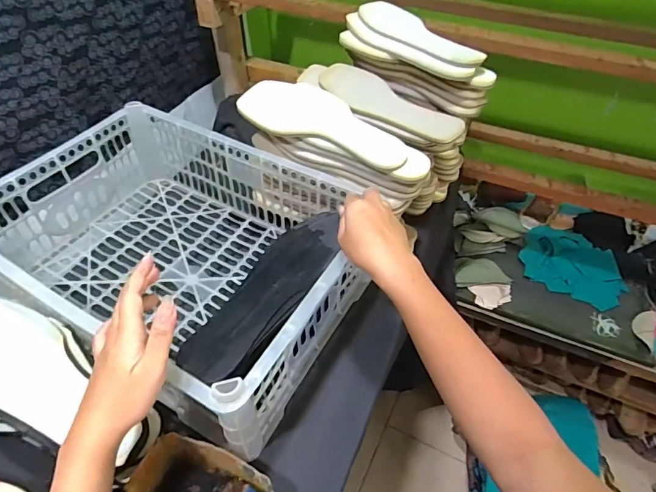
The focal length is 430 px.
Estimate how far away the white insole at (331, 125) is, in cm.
57.2
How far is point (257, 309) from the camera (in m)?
0.47
